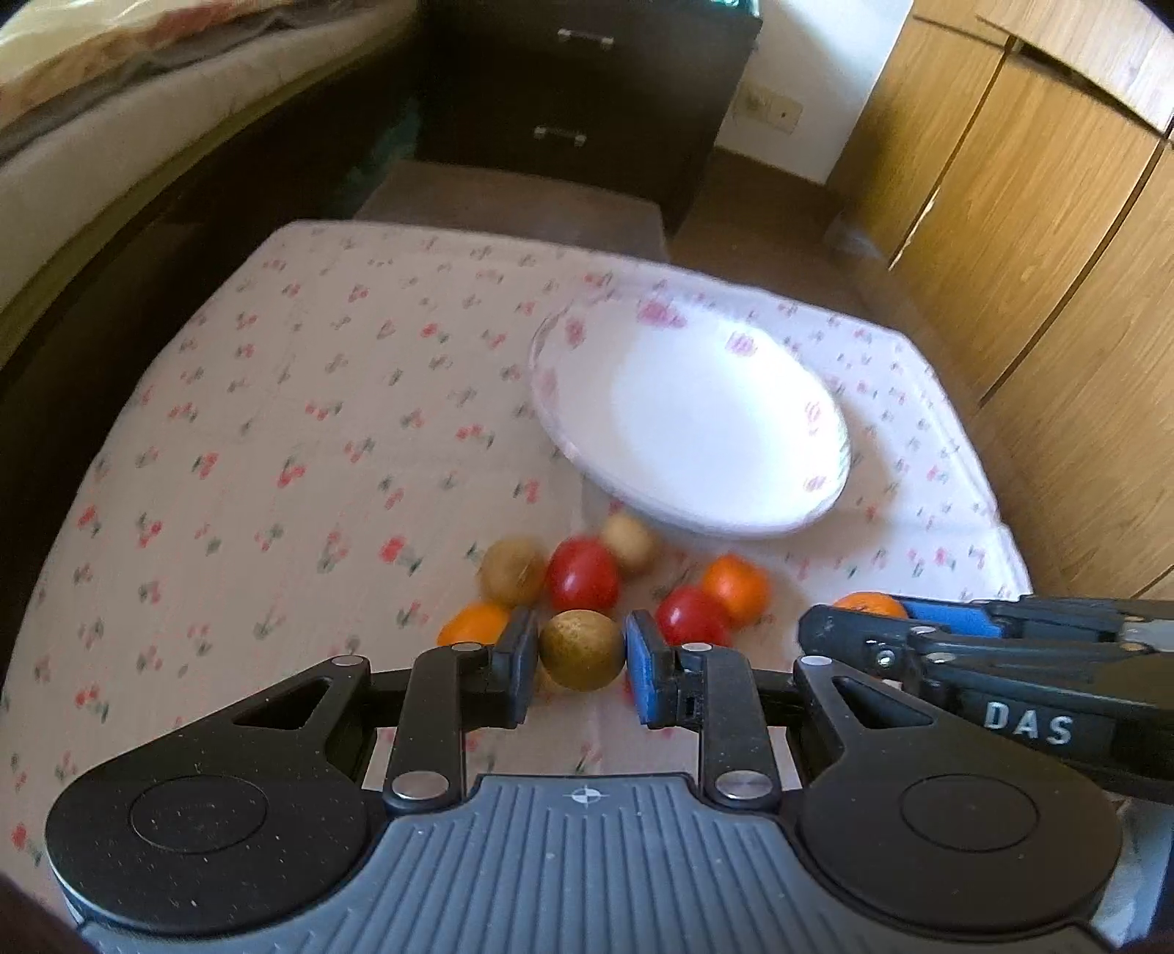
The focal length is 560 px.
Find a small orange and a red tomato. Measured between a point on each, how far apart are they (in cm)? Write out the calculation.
Small orange: at (739, 584), depth: about 22.9 cm
Red tomato: at (580, 574), depth: about 21.3 cm
Offset in the image plane: about 6.8 cm
Depth offset = 22.9 - 21.3 = 1.6 cm
Distance = sqrt(offset in the image plane^2 + depth offset^2) = sqrt(6.8^2 + 1.6^2) = 7.0 cm
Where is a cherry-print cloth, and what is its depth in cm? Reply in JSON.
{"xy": [299, 488], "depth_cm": 22.7}
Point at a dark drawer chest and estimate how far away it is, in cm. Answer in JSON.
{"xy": [613, 94], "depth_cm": 74.1}
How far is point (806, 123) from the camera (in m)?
1.048
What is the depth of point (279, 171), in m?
0.390
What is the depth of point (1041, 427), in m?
0.599
